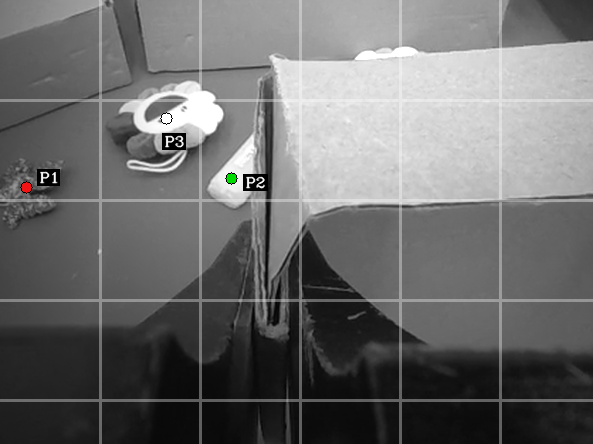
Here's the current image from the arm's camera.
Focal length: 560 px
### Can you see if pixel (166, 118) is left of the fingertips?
yes

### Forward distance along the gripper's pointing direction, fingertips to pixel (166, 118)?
Pixel (166, 118) is 159 millimeters ahead.

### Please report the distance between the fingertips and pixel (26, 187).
The gap is 222 millimeters.

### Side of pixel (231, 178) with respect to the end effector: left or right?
It's left for pixel (231, 178).

